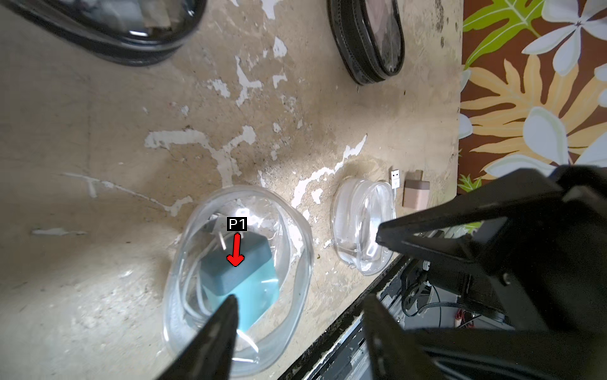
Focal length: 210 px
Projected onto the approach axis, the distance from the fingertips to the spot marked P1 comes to 3.1 centimetres.
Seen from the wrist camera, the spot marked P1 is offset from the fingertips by 3.9 centimetres left.
